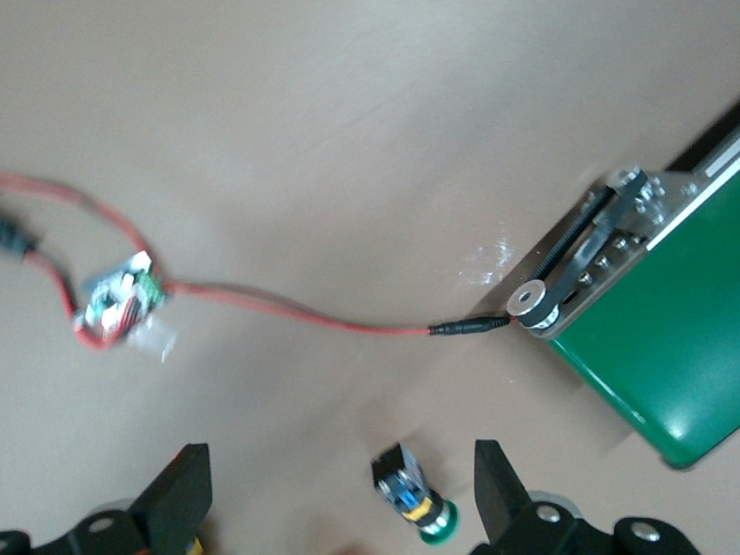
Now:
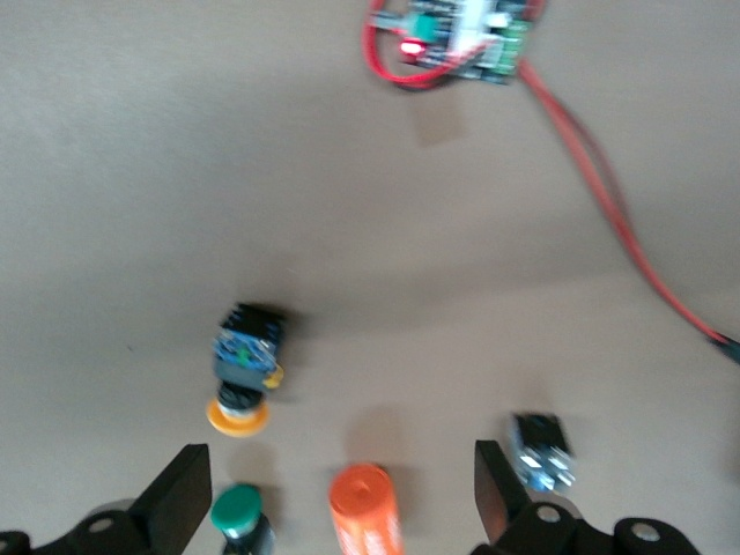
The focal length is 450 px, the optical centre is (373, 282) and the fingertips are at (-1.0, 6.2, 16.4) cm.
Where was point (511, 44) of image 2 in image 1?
[146, 284]
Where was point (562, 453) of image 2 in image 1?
[401, 471]
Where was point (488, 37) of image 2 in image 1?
[133, 289]
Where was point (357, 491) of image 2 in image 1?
out of view
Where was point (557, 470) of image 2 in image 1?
[407, 485]
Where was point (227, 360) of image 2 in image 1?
out of view
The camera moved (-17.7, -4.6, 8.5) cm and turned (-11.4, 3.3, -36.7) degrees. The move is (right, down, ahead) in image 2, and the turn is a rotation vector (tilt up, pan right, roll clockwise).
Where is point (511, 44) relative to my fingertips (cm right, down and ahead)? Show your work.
Match in image 1: (146, 284)
Lens distortion: small
Corrected for the turn = (146, 284) rotated by (11.4, -3.3, 36.7) degrees = (178, 40)
Shift in x = 178 − 511 = -333 px
Pixels from centre = 178 − 373 = -195 px
Depth = (focal length × move right − pixels from centre × move ahead) / shift = (450 × (-17.7) − (-195) × 8.5) / (-333) = (-7965 − (-1657.5)) / (-333) = -6307.5 / (-333) = 18.9 cm
Right of the camera = (x − centre x) × depth / focal length = (511 − 373) × 18.9 / 450 = 5.8 cm
Down from the camera = (y − centre y) × depth / focal length = (44 − 282) × 18.9 / 450 = -10.0 cm
Offset = (right, down, depth) − fingertips = (5.8, -10.0, 18.9) − (-1.0, 6.2, 16.4) = (6.8, -16.2, 2.5) cm
Would closing now pinch that exact spot? no
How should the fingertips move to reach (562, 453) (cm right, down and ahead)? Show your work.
Match in image 1: (401, 471)
Lens distortion: small
Corrected for the turn = (401, 471) rotated by (11.4, -3.3, 36.7) degrees = (291, 352)
Shift in x = 291 − 562 = -271 px
Pixels from centre = 291 − 373 = -82 px
Depth = (focal length × move right − pixels from centre × move ahead) / shift = (450 × (-17.7) − (-82) × 8.5) / (-271) = (-7965 − (-697)) / (-271) = -7268 / (-271) = 26.8 cm
Right of the camera ≈ 11.4 cm
Down from the camera ≈ 10.3 cm
Offset = (right, down, depth) − fingertips = (11.4, 10.3, 26.8) − (-1.0, 6.2, 16.4) = (12.4, 4.1, 10.4) cm
Would closing now pinch that exact spot? no
